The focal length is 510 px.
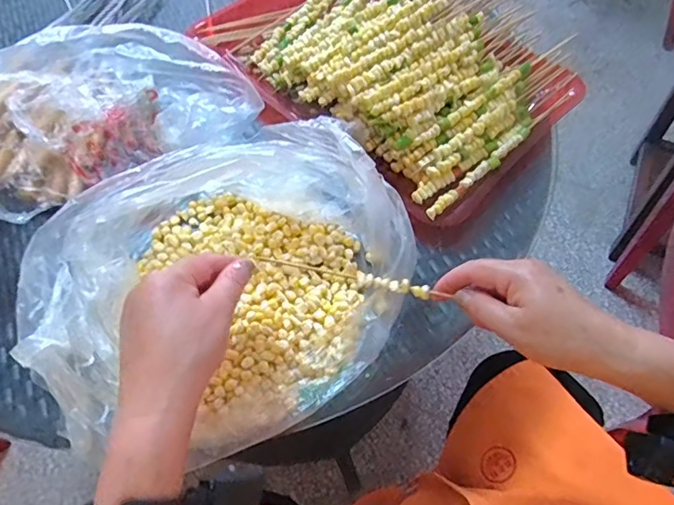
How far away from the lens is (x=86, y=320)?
1.307ft

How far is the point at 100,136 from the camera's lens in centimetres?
54.1

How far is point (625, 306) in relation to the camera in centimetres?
119.5

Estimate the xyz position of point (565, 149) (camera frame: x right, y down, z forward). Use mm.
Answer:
(668, -302, 1445)

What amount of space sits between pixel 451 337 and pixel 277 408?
0.164 metres

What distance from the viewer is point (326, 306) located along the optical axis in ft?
1.475

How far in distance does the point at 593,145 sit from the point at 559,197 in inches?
9.91

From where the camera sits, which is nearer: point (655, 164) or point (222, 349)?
point (222, 349)

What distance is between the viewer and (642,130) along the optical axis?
1.498m

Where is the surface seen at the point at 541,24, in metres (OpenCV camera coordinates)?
(0.743, -0.828, 1.803)

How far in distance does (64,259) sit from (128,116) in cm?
20.8

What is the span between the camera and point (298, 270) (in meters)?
0.469

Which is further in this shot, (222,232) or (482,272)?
(222,232)

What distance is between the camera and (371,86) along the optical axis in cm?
51.7

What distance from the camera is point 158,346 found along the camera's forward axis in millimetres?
314

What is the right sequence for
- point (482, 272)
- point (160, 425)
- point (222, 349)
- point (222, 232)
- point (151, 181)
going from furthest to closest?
1. point (222, 232)
2. point (151, 181)
3. point (482, 272)
4. point (222, 349)
5. point (160, 425)

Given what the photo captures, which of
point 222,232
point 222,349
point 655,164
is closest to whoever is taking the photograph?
point 222,349

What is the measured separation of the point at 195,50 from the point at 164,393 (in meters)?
0.367

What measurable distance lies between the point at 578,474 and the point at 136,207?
479mm

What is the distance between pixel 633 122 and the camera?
1.526 metres

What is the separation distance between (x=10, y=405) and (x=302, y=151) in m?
0.317

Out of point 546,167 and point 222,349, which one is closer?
point 222,349

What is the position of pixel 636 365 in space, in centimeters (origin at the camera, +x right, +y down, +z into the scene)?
(18.7, 7.0, 30.5)
